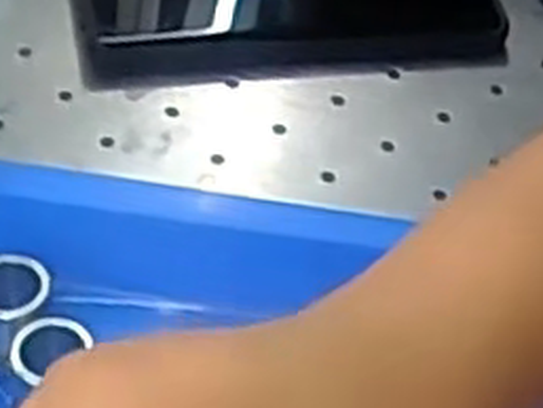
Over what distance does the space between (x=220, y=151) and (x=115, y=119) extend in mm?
40

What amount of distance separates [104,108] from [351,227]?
116mm

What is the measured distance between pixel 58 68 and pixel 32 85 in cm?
1.3

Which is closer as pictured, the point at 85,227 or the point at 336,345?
the point at 336,345

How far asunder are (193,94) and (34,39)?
0.07 metres

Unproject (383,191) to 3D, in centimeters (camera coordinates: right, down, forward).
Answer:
(3.9, -0.4, 44.8)

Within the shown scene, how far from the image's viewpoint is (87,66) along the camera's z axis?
0.47 m

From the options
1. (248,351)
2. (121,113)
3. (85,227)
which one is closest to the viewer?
(248,351)

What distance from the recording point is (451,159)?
459mm

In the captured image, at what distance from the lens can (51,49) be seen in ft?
1.56

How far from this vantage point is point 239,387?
0.20m

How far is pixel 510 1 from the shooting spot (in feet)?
1.70

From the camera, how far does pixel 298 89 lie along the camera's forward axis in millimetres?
472

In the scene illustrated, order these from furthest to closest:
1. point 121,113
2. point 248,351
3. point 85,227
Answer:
point 121,113 > point 85,227 > point 248,351

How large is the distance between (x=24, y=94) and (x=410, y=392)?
0.910ft

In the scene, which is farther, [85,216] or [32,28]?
[32,28]

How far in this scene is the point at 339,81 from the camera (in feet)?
1.57

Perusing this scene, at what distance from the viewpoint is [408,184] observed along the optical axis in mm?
450

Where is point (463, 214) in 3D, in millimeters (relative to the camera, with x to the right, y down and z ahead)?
(41, 2, 273)

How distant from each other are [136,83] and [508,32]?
14.5 cm

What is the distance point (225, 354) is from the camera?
0.684ft

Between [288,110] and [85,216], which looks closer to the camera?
[85,216]

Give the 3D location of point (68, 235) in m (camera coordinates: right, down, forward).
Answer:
(-0.061, 0.010, 0.384)
